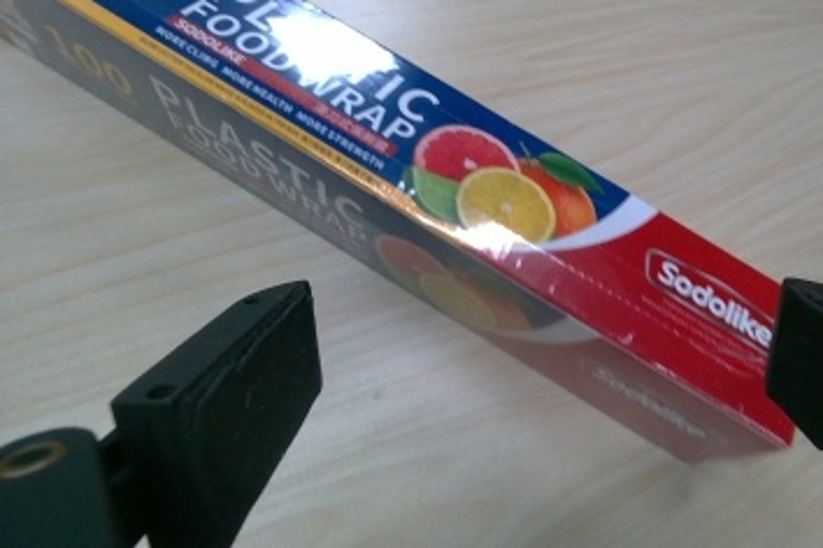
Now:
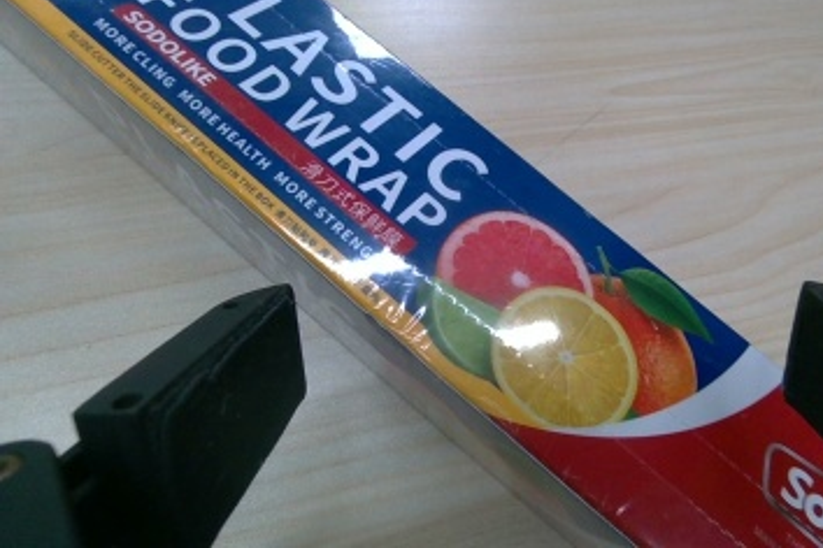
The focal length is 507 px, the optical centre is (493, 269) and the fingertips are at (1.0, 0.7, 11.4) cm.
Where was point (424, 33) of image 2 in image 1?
[377, 28]
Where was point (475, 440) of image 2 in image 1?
[454, 282]
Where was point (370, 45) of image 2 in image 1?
[344, 29]
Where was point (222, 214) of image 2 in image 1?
[256, 155]
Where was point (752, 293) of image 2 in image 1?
[655, 192]
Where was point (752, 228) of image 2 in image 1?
[650, 147]
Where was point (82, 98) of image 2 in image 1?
[135, 93]
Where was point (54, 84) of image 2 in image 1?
[106, 91]
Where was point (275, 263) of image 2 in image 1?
[298, 183]
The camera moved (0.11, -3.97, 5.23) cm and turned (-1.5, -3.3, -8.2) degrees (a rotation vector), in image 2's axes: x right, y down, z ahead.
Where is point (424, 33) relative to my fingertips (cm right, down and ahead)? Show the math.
Match in image 1: (377, 28)
Lens distortion: small
Without the rotation = (377, 28) rotated by (1.5, 3.3, 8.2) degrees = (442, 2)
Disparity in y = 2 - 33 = -31 px
Pixels from centre = 2 - 269 = -267 px
Depth = (focal length * move down - pixels from centre * move ahead) / disparity = (507 * (-3.97) - (-267) * 5.23) / (-31) = (-2012.79 - (-1396.41)) / (-31) = -616.38 / (-31) = 19.9 cm
Right of the camera = (x - centre x) * depth / focal length = (424 - 493) * 19.9 / 507 = -2.7 cm
Down from the camera = (y - centre y) * depth / focal length = (33 - 269) * 19.9 / 507 = -9.3 cm
Offset = (right, down, depth) - fingertips = (-2.7, -9.3, 19.9) - (1.0, 0.7, 11.4) = (-3.7, -10.0, 8.5) cm
Would the fingertips close on that exact spot? no
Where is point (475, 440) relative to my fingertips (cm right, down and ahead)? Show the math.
Match in image 1: (454, 282)
Lens distortion: small
Without the rotation = (454, 282) rotated by (1.5, 3.3, 8.2) degrees = (483, 265)
Disparity in y = 265 - 440 = -175 px
Pixels from centre = 265 - 269 = -4 px
Depth = (focal length * move down - pixels from centre * move ahead) / disparity = (507 * (-3.97) - (-4) * 5.23) / (-175) = (-2012.79 - (-20.92)) / (-175) = -1991.87 / (-175) = 11.4 cm
Right of the camera = (x - centre x) * depth / focal length = (475 - 493) * 11.4 / 507 = -0.4 cm
Down from the camera = (y - centre y) * depth / focal length = (440 - 269) * 11.4 / 507 = 3.8 cm
Offset = (right, down, depth) - fingertips = (-0.4, 3.8, 11.4) - (1.0, 0.7, 11.4) = (-1.4, 3.1, 0.0) cm
Would the fingertips close on that exact spot? no
